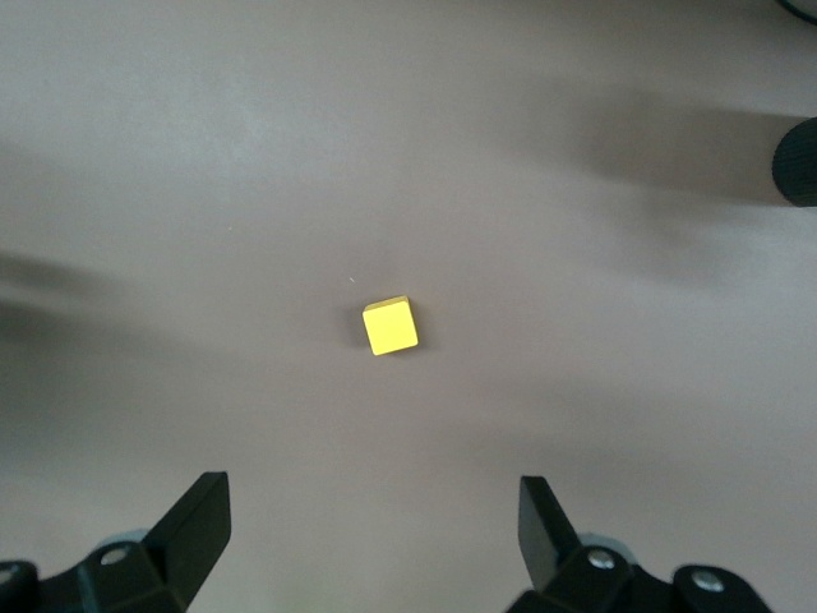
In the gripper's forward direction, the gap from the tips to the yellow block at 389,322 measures 37 cm.
